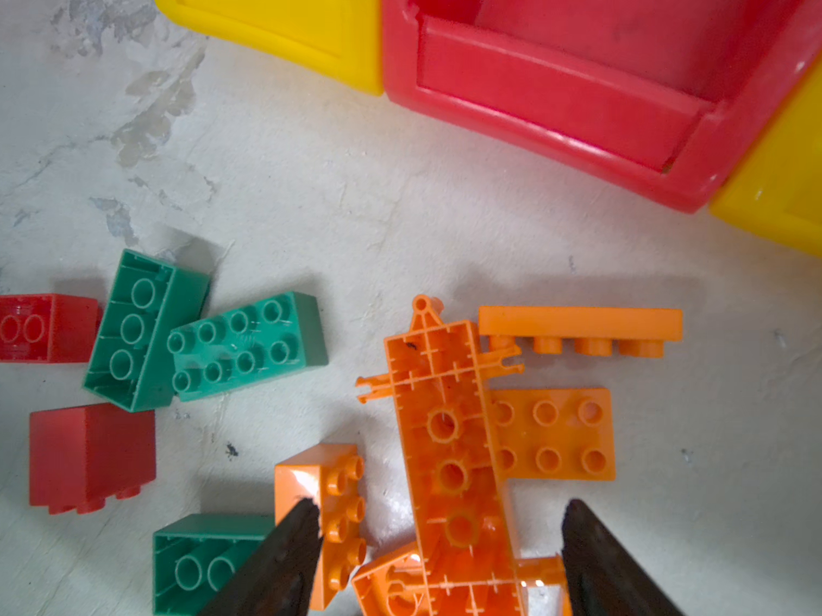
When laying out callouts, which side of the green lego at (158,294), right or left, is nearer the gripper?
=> right
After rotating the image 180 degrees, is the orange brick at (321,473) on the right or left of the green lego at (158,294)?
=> left
